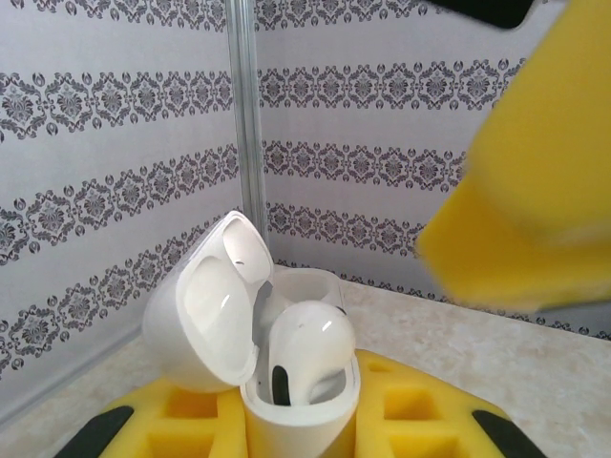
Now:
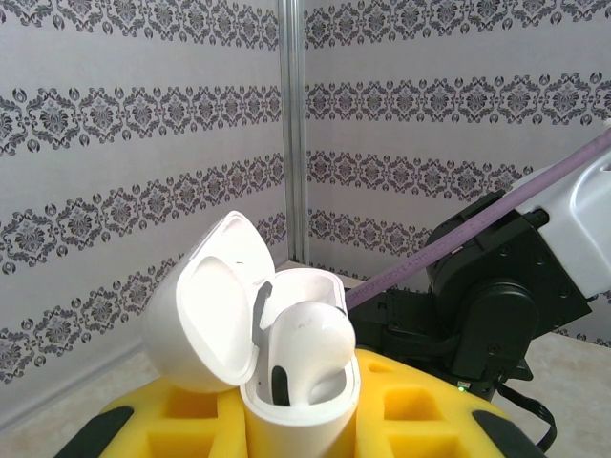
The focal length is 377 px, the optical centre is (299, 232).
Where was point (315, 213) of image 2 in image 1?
[274, 206]
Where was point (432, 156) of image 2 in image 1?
[393, 144]
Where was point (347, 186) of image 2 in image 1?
[307, 177]
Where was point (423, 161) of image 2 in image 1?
[383, 150]
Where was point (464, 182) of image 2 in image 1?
[425, 171]
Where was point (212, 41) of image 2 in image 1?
[150, 20]
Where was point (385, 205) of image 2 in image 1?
[346, 196]
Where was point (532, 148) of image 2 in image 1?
hidden
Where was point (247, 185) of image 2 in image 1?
[199, 180]
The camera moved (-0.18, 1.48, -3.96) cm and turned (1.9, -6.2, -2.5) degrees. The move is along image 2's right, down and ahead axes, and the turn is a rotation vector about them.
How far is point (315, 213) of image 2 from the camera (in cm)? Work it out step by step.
In image 1: (274, 206)
Lens distortion: small
With the camera's turn undone = (274, 206) rotated by (-1.9, 6.2, 2.5) degrees = (316, 218)
Parallax in y = 218 - 213 = 5 px, too small to triangulate
Depth by eye ≈ 85.7 cm
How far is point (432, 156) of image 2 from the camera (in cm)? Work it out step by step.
In image 1: (393, 144)
Lens distortion: small
With the camera's turn undone = (393, 144) rotated by (-1.9, 6.2, 2.5) degrees = (440, 160)
Parallax in x = 440 - 432 = 8 px, too small to triangulate
Depth by eye ≈ 66.5 cm
